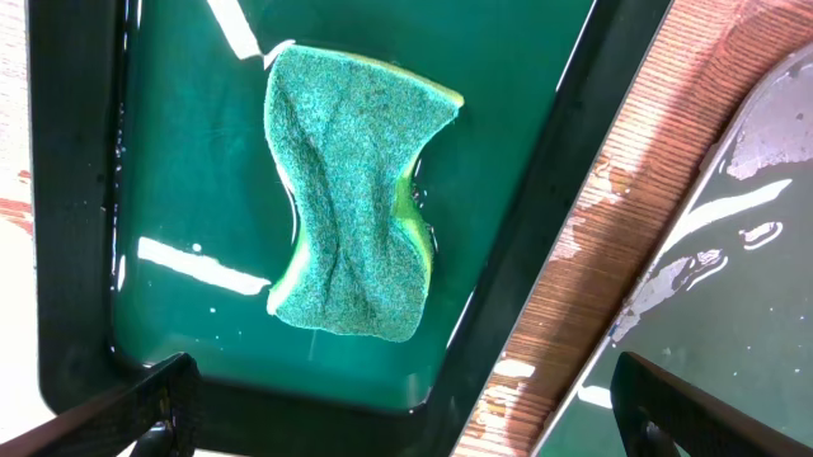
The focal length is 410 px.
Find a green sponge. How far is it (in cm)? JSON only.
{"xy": [349, 191], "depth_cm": 15.6}
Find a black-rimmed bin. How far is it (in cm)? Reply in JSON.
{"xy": [76, 191], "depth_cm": 15.9}
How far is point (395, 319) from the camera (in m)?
0.180
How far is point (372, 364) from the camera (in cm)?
22.7
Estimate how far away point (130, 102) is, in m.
0.167
